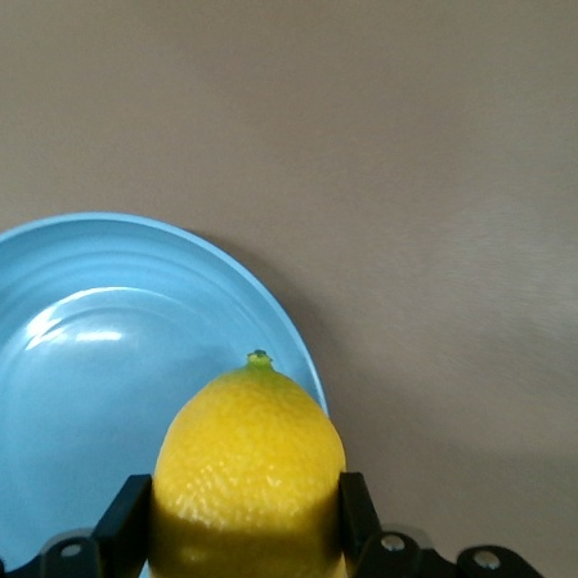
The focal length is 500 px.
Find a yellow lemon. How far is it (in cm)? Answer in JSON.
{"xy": [247, 494], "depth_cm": 12.5}
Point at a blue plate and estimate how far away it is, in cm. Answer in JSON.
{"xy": [19, 388], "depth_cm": 22.1}
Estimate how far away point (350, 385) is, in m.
0.219
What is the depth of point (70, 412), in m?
0.221
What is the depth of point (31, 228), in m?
0.197
